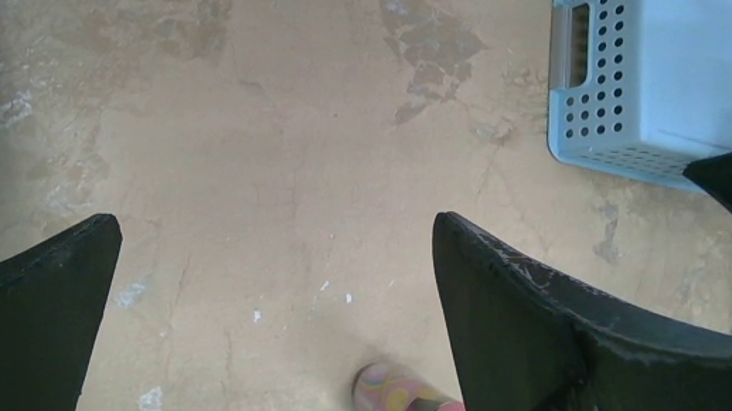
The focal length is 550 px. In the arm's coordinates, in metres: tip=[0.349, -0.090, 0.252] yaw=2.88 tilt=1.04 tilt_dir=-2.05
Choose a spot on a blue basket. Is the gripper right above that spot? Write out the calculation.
Blue basket: at (652, 58)
Where the gripper would land: (160, 225)
Error right in the picture ≈ 0.372 m
Error up in the picture ≈ 0.134 m
Picture right, in the arm's axes = (cos(yaw), sin(yaw)) = (cos(2.88), sin(2.88)) = (-0.966, 0.259)
Picture up, in the arm's axes = (-sin(yaw), cos(yaw)) = (-0.259, -0.966)
Move = error right * picture right + error up * picture up = 0.372 * (-0.966, 0.259) + 0.134 * (-0.259, -0.966) = (-0.394, -0.033) m
New position = tip + move = (0.349, -0.090) + (-0.394, -0.033) = (-0.045, -0.123) m
Length of the move = sqrt((-0.394)^2 + (-0.033)^2) = 0.395 m
Lined up (within 0.02 m)? 0.395 >= 0.02, so no
